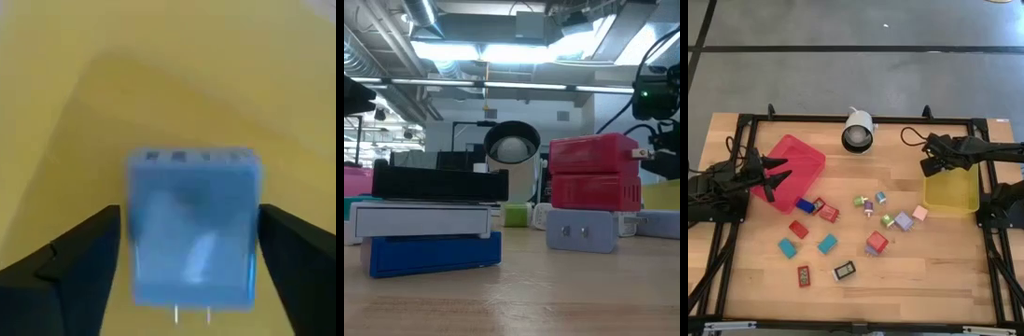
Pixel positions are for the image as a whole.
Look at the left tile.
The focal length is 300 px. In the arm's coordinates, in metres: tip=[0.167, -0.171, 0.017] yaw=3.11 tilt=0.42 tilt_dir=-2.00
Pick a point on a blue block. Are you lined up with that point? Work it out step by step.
Blue block: at (191, 226)
Spot straight below the gripper: (194, 219)
Offset right in the picture ≈ -0.005 m
Offset up in the picture ≈ -0.001 m
Picture right, in the arm's axes = (cos(yaw), sin(yaw)) = (cos(3.11), sin(3.11)) = (-1.000, 0.032)
Picture up, in the arm's axes = (-sin(yaw), cos(yaw)) = (-0.032, -1.000)
Move = offset right × picture right + offset up × picture up = -0.005 × (-1.000, 0.032) + (-0.001) × (-0.032, -1.000) = (0.005, 0.001) m
Goal = tip + move = (0.167, -0.171) + (0.005, 0.001) = (0.172, -0.170) m
Distance to move = √(0.005² + 0.001²) = 0.005 m
Lined up (within 0.02 m)? 0.005 < 0.02, so yes
